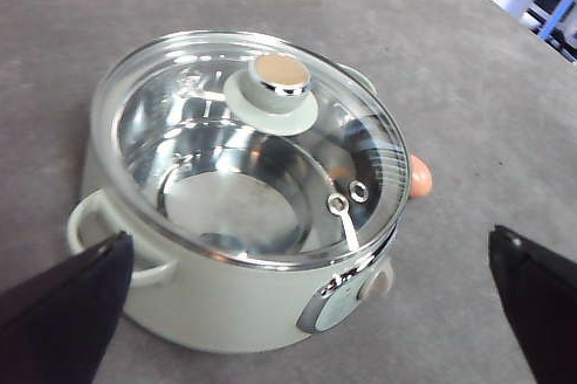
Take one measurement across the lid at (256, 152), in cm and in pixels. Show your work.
Physical size ≈ 23.3 cm
Edge pixels: (100, 86), (399, 213)
Size in pixels = √((399 − 100)² + (213 − 86)²) = 325 px
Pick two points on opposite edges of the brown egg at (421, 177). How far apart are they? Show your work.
Physical size ≈ 4.0 cm
Edge pixels: (421, 159), (421, 196)
Size in pixels = 196 − 159 = 37 px
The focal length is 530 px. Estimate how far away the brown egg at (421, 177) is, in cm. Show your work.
Distance = focal length × physical size ÷ size in pixels = 530 × 4.0 ÷ 37 = 57.3 cm
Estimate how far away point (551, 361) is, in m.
0.106
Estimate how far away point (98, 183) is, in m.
0.341
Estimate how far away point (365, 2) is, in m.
0.906
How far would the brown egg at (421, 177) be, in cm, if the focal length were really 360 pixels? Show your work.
Distance = focal length × physical size ÷ size in pixels = 360 × 4.0 ÷ 37 = 38.9 cm
